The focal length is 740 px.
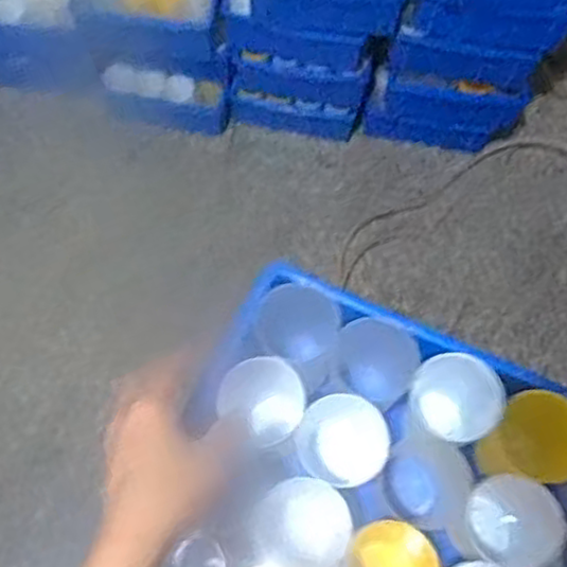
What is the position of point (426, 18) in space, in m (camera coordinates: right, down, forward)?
(0.255, -0.475, 1.333)

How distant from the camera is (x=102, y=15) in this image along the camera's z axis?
1.435 meters

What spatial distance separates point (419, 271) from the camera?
1.469 m

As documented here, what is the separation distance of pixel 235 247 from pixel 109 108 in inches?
15.80

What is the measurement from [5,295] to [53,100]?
45.2 cm

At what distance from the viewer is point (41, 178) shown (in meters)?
1.544

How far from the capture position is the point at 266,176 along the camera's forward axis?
155.4 centimetres

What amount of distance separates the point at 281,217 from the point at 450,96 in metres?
0.413

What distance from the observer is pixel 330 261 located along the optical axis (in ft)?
4.863

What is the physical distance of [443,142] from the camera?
157.4cm

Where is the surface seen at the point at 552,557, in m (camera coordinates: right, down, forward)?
(0.183, 0.187, 0.506)

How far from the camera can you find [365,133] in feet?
5.184

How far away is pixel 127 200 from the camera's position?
1.541 metres

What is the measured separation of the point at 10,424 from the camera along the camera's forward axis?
1.349 metres

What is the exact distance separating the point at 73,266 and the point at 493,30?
914mm

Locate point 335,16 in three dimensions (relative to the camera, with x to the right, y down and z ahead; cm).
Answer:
(9.0, -46.7, 129.7)

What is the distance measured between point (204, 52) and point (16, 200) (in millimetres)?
491
